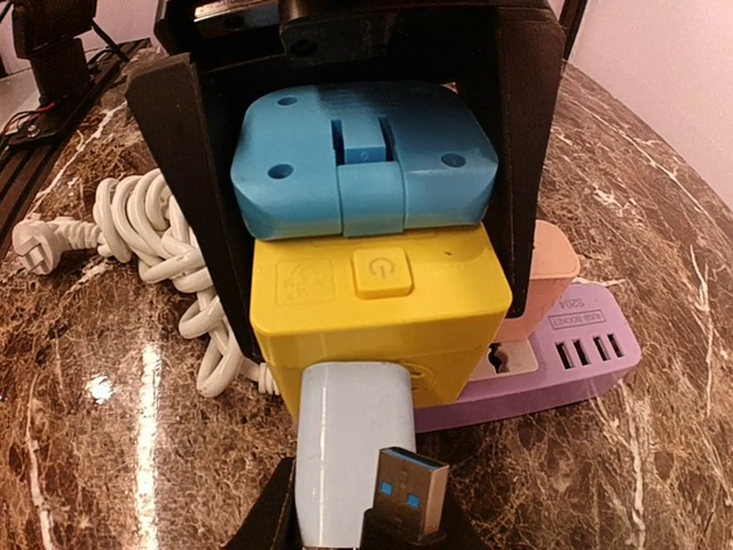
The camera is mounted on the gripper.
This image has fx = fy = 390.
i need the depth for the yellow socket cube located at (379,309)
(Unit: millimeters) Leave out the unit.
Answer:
80
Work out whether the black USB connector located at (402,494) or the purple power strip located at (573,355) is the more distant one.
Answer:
purple power strip
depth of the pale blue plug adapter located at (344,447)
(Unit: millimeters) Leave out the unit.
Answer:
75
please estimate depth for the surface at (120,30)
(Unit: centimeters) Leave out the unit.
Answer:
46.0
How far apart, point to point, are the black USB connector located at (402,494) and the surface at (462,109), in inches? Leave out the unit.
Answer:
3.6
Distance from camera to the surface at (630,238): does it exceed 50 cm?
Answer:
no
